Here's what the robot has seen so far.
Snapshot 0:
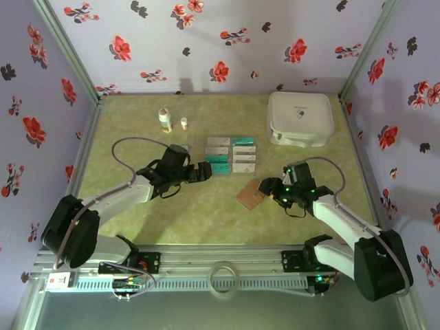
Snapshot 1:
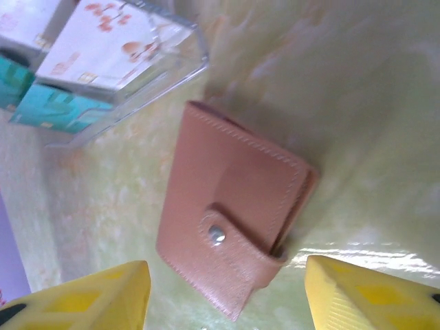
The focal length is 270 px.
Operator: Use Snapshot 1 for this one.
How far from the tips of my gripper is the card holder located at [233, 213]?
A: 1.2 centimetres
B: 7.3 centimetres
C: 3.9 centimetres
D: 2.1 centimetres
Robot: C
